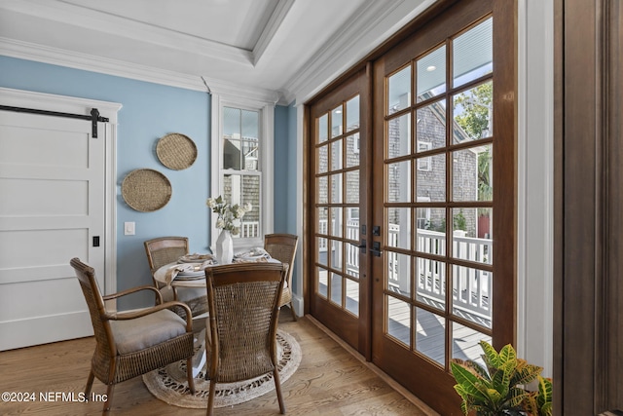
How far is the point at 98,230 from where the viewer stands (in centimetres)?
279

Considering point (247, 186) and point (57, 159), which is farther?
point (247, 186)

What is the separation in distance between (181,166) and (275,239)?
1.26 m

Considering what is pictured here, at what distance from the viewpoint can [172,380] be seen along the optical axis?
2.07 m

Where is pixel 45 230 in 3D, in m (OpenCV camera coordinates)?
(-2.33, 0.20, 2.62)

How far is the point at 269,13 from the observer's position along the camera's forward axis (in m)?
2.30

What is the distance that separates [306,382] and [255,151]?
254cm

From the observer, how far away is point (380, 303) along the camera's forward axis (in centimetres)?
219

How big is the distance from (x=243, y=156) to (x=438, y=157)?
7.93 feet

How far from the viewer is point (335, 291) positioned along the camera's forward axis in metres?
2.83

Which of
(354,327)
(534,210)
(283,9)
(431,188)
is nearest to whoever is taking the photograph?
(534,210)

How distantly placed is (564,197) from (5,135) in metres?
3.62

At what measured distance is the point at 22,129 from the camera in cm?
253

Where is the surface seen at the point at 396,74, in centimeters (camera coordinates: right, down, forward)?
(59, -92, 206)

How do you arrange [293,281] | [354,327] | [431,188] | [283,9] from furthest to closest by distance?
[293,281] → [354,327] → [283,9] → [431,188]

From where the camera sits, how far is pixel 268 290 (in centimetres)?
167

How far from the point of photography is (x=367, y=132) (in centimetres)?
228

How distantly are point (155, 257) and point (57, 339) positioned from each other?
3.41 feet

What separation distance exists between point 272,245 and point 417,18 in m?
2.42

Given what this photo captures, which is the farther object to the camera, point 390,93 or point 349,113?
point 349,113

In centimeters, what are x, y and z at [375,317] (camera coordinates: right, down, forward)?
(48, 82, 224)

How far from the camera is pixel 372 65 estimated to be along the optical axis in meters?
2.27

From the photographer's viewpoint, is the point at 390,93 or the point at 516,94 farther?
the point at 390,93
